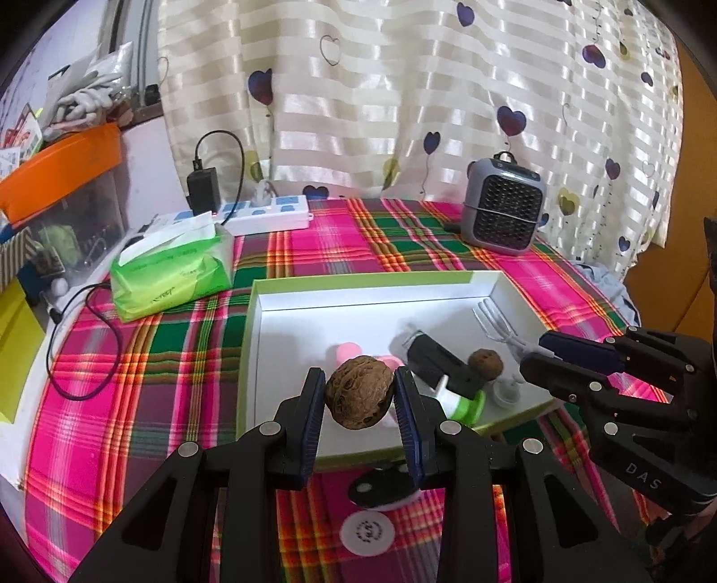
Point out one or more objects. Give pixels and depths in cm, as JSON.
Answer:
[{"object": "open white box", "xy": [314, 314], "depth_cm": 24.0}, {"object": "walnut", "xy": [360, 391], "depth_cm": 10.3}, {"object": "plaid-covered table", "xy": [157, 359], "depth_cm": 18.6}]

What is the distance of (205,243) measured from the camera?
24.6 cm

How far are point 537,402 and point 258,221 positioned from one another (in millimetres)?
381

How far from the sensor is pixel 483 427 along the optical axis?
0.438 ft

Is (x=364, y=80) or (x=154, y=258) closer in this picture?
(x=154, y=258)

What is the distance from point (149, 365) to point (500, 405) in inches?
11.06

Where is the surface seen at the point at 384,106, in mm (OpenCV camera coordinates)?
(43, -323, 365)

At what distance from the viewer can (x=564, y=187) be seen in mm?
498

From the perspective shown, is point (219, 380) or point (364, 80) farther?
point (364, 80)

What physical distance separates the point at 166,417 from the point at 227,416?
0.051 m

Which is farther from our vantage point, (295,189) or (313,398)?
(295,189)

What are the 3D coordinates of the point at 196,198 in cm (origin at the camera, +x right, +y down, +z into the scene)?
(-22.7, -14.9, 31.9)

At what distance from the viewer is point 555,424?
16.5 centimetres

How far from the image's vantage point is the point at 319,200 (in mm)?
460

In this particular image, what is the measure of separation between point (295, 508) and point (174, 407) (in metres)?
0.113

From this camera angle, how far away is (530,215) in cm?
31.6

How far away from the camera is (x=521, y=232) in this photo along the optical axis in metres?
0.331

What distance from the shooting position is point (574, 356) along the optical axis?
0.409ft
